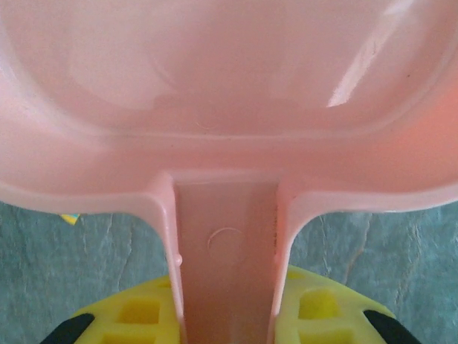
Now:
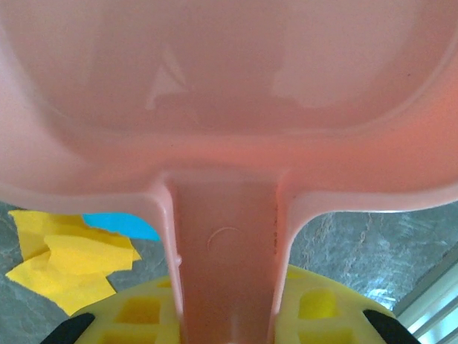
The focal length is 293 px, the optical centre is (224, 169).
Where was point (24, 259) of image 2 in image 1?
hidden
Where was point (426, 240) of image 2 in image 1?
out of view
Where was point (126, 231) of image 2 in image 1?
hidden
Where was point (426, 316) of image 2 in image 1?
out of view
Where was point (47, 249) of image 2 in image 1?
hidden
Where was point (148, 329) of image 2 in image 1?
on the gripper
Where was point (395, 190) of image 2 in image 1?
on the gripper
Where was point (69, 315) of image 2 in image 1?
hidden
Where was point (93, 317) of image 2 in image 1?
on the gripper
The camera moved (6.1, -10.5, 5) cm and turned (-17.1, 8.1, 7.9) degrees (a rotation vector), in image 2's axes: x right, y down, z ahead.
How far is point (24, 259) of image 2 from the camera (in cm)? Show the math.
Match in image 1: hidden, so can't triangulate
Depth ≈ 16.6 cm
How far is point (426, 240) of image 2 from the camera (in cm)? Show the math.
Match in image 1: out of view, so can't triangulate
Depth ≈ 17.3 cm
